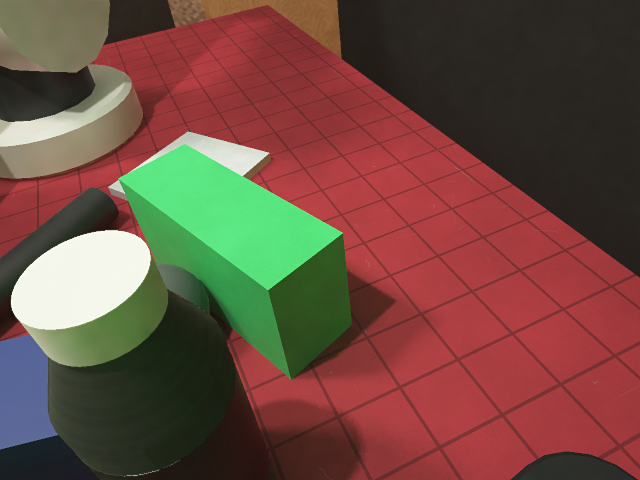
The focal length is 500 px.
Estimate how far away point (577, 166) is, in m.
0.387
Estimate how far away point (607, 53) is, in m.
0.329
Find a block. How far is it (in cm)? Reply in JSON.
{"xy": [246, 254], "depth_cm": 19.6}
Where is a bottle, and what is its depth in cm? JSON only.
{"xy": [136, 367], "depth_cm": 11.2}
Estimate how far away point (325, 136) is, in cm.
37.3
